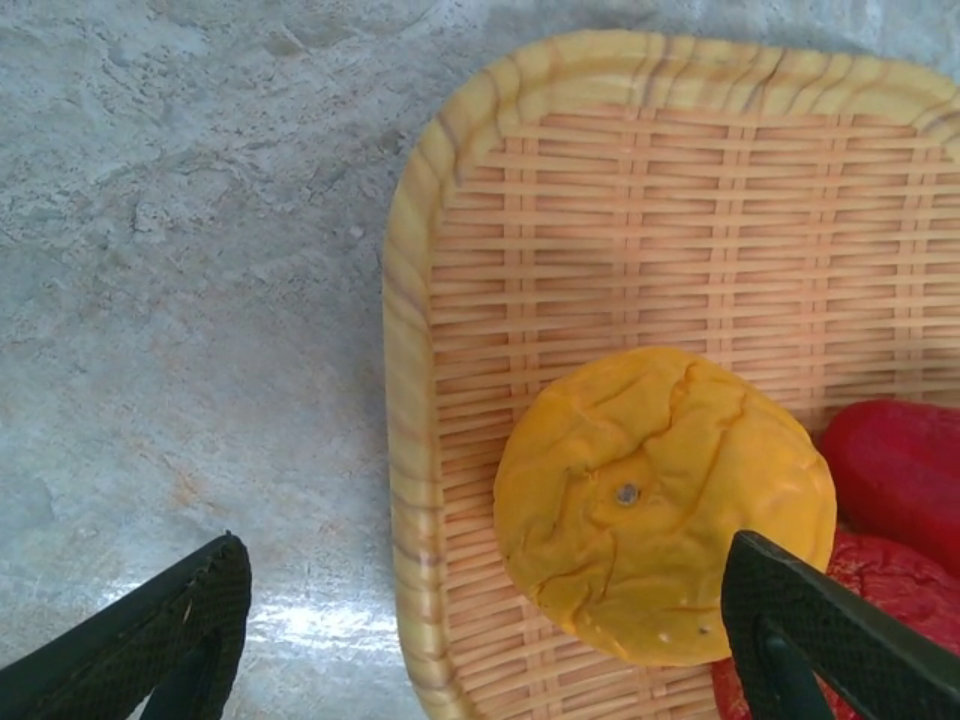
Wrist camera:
Which half of the picture would contain the part of the woven orange plate seen at column 744, row 206, right or left, after a flip that keeps the left and right edges where they are?
Right.

If an object sitting exactly at the photo's centre swapped places with the woven orange plate seen at column 744, row 206, which way would that object move, right or left?
Right.

To widen the gap between the wrinkled orange fruit seen at column 651, row 453 and the red fruit seen at column 888, row 573 by moving only the wrinkled orange fruit seen at column 651, row 453, should it be shoved right or left in the image?
Left.

Cutting the photo along a vertical line between the wrinkled orange fruit seen at column 651, row 453 and the red fruit seen at column 888, row 573, which half, right or left, would the wrinkled orange fruit seen at column 651, row 453 end up in?
Left.

